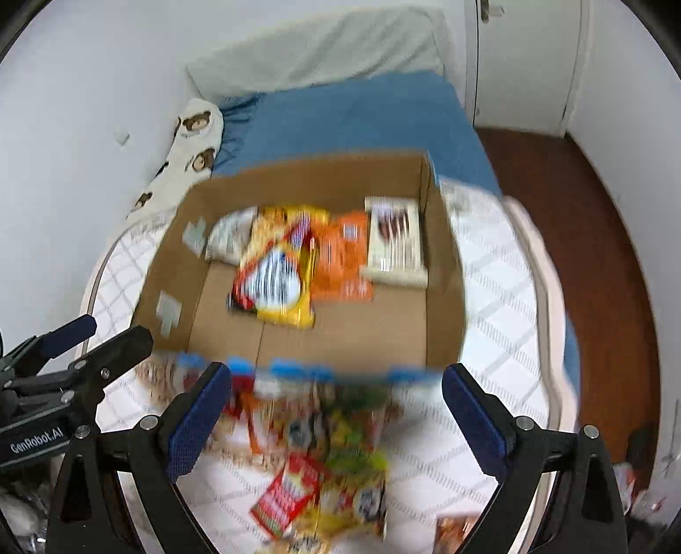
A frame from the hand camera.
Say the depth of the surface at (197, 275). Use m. It's 0.362 meters away.
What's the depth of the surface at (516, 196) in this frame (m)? Maybe 1.192 meters.
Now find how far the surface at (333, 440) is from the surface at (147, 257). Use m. It comes to 0.436 meters.
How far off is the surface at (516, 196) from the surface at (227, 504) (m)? They're about 1.627 meters apart.
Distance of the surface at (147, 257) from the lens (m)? That's 0.405 meters.
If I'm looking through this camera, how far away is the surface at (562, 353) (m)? The depth is 0.252 meters.
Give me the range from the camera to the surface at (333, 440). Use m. The depth is 0.249 meters.
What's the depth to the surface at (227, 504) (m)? The camera is 0.238 meters from the surface at (227, 504).
